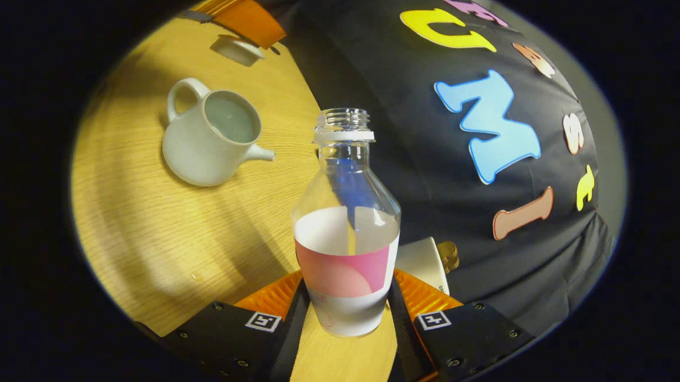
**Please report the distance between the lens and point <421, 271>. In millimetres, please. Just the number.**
329

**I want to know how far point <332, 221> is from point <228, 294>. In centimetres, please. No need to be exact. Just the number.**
14

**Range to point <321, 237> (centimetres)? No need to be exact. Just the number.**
8

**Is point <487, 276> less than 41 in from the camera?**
Yes

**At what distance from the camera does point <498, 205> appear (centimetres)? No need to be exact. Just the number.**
43

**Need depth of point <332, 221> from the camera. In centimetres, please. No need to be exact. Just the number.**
8

